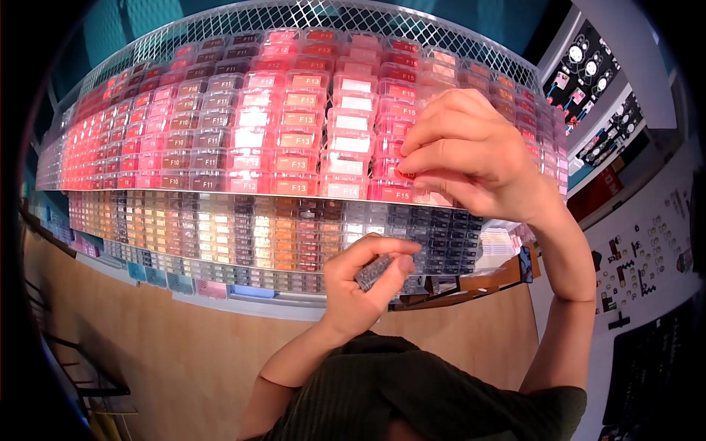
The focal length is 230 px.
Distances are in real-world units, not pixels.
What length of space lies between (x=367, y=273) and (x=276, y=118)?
6.74 inches

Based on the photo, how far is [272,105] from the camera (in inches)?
6.87

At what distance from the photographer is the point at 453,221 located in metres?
0.452

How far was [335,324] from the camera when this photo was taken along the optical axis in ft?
0.721

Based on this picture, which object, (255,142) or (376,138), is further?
(376,138)

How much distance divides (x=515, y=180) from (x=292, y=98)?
193mm

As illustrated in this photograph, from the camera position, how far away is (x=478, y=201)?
0.526 feet

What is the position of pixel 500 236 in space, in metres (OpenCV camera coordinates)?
(0.419, 0.052, 0.609)

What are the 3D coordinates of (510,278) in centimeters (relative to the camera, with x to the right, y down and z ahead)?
(57.8, 23.5, 74.3)

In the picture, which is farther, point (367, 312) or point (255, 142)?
point (367, 312)

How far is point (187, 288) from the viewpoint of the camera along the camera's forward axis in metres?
0.708

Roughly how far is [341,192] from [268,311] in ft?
4.584

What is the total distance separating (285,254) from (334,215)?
0.120 m

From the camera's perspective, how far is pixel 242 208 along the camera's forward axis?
0.384 metres

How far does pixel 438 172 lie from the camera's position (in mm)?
177

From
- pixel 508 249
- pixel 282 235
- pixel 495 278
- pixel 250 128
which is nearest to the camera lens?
pixel 250 128

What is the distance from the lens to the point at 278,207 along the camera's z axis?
39.6 cm

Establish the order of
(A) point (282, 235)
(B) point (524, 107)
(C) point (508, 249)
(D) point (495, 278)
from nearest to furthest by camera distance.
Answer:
(B) point (524, 107) < (A) point (282, 235) < (C) point (508, 249) < (D) point (495, 278)

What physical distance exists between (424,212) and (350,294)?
0.281m

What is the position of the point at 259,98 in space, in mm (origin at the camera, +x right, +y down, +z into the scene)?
(-97, -111, 171)

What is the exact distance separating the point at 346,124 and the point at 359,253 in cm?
11.7

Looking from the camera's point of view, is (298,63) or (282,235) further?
(282,235)

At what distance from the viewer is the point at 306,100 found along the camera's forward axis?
0.586ft
